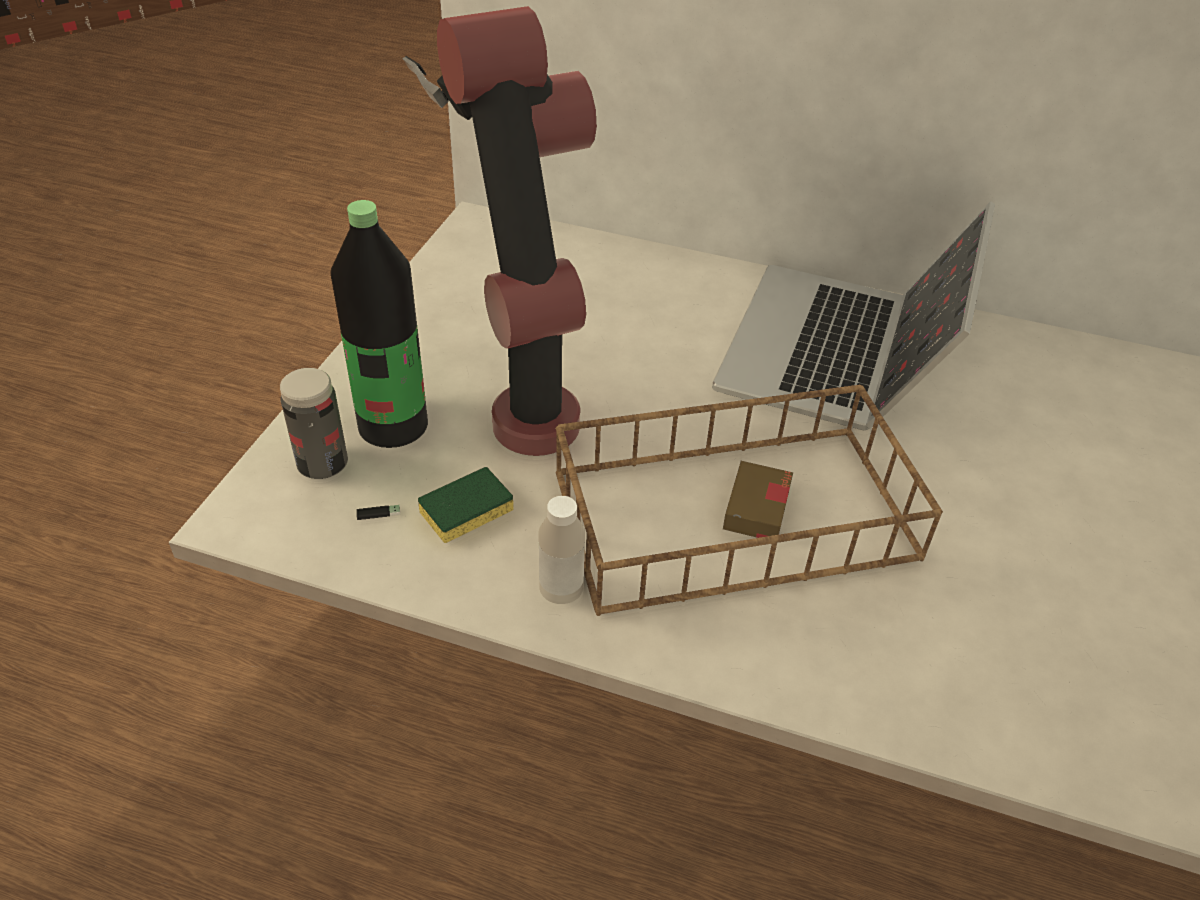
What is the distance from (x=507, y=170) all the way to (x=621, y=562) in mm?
430

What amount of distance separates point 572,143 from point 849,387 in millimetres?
443

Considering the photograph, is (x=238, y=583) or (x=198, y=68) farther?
(x=198, y=68)

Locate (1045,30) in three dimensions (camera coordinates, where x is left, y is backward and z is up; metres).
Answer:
(-0.542, -1.250, 0.511)

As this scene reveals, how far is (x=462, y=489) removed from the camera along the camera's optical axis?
119.1 centimetres

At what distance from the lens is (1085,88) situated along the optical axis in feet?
4.194

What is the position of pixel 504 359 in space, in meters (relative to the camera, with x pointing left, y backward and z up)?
(0.131, -1.405, 0.124)

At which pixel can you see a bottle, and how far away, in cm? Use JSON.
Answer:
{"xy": [379, 332], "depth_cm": 115.1}

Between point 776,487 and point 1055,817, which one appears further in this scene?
point 776,487

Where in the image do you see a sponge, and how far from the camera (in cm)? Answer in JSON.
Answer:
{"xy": [465, 504], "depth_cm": 117.4}

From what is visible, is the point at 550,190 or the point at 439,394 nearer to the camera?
the point at 439,394

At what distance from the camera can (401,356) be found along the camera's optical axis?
3.893 feet

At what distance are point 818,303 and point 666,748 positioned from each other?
29.65 inches

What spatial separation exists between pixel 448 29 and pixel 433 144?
217.7 centimetres

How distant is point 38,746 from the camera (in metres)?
1.643

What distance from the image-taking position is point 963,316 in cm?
120.8

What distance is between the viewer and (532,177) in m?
1.101

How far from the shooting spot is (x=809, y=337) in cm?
144.2

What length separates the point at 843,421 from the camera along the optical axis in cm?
132.4
